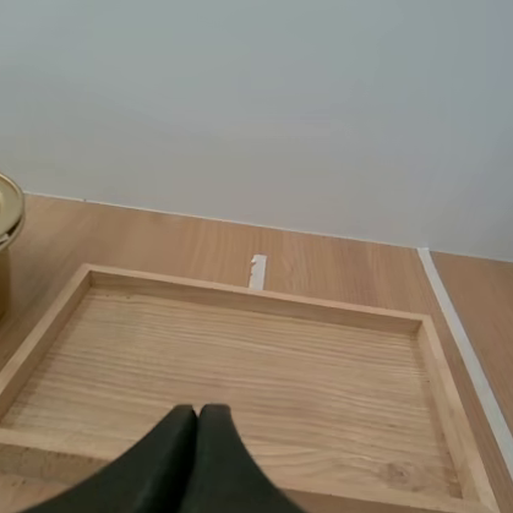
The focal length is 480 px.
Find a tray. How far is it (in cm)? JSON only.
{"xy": [339, 391], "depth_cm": 29.8}
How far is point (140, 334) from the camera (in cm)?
31.9
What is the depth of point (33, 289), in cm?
35.9
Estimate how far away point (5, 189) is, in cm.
32.5
